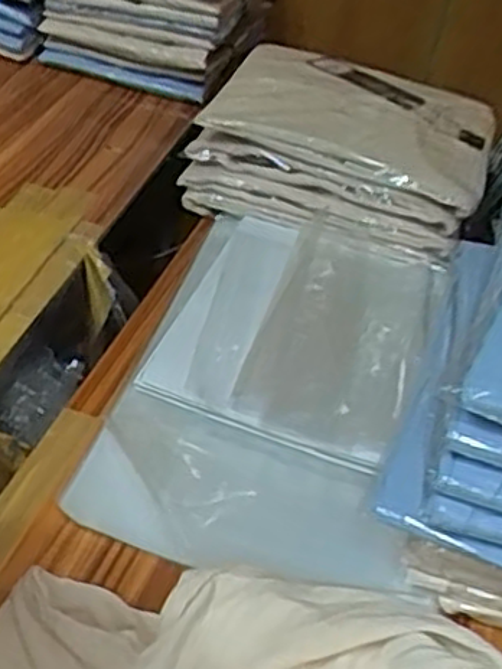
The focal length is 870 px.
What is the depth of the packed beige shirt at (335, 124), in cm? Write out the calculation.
Edges: (224, 84), (486, 174)
Real size ~ 26.4 cm
Size in the image = sqrt((486 - 224)**2 + (174 - 84)**2) = 277 px
Depth = focal length * real size / size in the image = 870 * 26.4 / 277 = 82.9 cm
